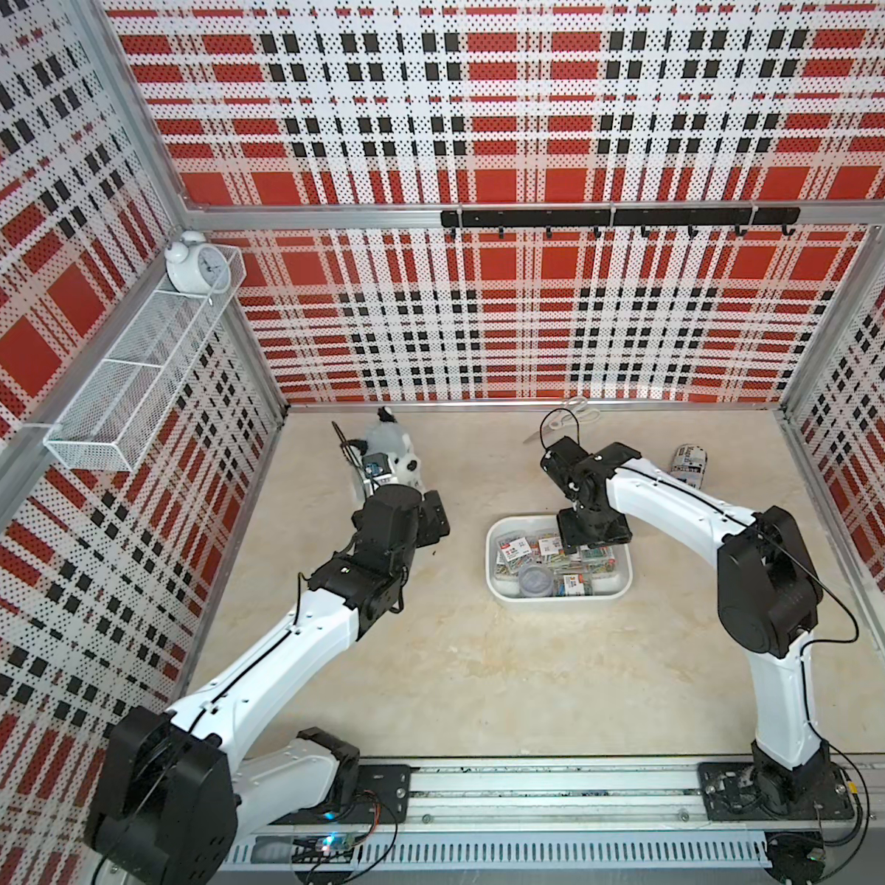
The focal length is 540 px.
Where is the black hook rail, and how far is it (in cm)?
(594, 218), 90.4 cm
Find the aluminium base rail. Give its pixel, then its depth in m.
(558, 818), 0.741 m
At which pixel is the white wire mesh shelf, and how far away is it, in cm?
(112, 425), 69.5 cm
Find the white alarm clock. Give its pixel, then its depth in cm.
(193, 266), 81.1 cm
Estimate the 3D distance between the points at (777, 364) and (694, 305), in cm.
26.3
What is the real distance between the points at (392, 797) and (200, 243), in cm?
86.7
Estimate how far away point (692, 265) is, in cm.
102.2
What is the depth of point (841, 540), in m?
1.07
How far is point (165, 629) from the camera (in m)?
0.88
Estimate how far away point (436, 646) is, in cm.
89.6
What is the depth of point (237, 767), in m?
0.44
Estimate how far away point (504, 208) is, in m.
0.91
